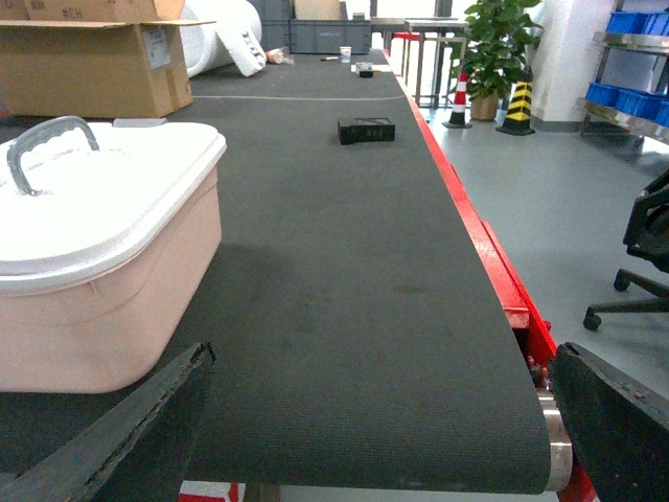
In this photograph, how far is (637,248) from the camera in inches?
58.73

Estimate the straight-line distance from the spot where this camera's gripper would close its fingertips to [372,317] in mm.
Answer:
352

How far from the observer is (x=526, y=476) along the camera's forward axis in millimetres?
331

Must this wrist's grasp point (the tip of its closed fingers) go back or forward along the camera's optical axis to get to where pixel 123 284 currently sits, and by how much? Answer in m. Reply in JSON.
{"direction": "forward", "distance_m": 0.204}

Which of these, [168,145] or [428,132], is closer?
[168,145]

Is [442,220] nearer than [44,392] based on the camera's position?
No

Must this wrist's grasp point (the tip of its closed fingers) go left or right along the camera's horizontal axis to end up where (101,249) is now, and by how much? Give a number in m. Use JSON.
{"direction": "left", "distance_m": 0.166}

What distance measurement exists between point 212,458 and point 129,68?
3.793 ft

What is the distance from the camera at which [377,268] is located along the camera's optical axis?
53.3 cm

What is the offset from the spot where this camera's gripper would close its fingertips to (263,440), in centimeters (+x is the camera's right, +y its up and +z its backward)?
(-7.2, -12.4, -23.9)

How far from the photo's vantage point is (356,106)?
139.8cm

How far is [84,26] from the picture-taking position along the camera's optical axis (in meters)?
1.017

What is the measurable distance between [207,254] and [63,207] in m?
0.193

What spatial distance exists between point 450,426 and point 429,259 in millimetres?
250

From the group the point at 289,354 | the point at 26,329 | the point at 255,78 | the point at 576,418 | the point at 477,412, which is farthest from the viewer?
the point at 255,78

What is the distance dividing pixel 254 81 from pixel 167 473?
2.003 m

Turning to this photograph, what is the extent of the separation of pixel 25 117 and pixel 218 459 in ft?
4.406

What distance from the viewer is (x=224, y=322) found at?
0.442 metres

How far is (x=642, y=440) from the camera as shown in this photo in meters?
0.074

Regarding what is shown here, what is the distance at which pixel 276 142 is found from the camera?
102.0cm

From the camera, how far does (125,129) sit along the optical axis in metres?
0.503

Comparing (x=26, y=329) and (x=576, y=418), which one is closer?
(x=576, y=418)

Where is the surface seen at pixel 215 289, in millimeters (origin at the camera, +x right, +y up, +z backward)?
(-148, -34, -492)

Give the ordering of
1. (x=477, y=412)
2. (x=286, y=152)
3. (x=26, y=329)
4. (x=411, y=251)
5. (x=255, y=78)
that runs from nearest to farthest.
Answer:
(x=26, y=329) < (x=477, y=412) < (x=411, y=251) < (x=286, y=152) < (x=255, y=78)

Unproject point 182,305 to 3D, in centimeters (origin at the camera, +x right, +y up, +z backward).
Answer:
(-16.1, -4.6, -42.5)

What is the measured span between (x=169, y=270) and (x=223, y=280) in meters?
0.126

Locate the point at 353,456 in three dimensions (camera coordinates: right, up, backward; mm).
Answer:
(10, -157, -335)
